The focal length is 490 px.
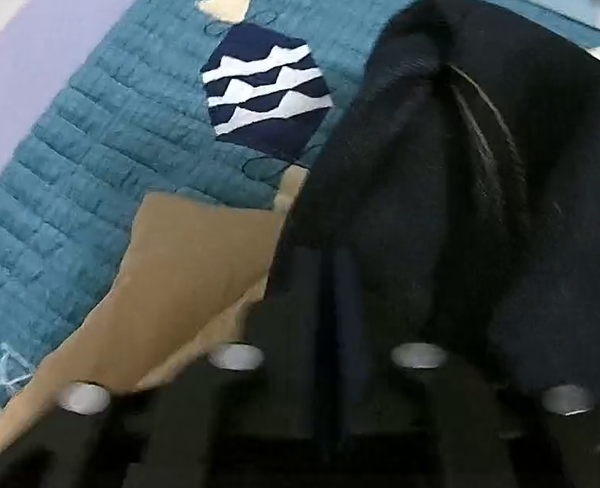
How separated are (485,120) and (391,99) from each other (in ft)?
0.085

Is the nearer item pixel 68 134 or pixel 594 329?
pixel 594 329

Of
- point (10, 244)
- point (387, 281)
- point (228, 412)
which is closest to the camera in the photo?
point (228, 412)

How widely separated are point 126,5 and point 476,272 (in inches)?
11.05

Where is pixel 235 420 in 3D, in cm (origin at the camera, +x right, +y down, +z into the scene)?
(-1.0, 2.7, 7.0)

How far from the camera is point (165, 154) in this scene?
0.243m

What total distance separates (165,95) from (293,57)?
7.5 centimetres

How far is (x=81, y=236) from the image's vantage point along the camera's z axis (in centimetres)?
23.1

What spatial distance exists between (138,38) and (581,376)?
0.941 ft

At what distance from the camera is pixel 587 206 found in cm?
8.7

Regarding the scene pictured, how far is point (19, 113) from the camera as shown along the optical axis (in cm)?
24.7

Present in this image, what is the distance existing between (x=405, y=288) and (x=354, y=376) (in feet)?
0.129

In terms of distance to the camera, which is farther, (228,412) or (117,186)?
(117,186)

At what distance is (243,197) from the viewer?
233 mm

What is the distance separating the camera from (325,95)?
249 millimetres

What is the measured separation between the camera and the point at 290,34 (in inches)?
10.35

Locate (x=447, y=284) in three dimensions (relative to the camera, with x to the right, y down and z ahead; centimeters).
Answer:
(3.4, 1.0, 11.1)

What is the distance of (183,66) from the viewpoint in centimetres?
26.0

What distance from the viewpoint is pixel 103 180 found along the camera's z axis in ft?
0.789

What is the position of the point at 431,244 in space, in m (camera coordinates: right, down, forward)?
(0.031, 0.001, 0.113)

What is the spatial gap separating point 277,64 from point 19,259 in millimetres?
178

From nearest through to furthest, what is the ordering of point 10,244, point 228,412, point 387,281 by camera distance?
point 228,412, point 387,281, point 10,244

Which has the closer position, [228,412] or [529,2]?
[228,412]
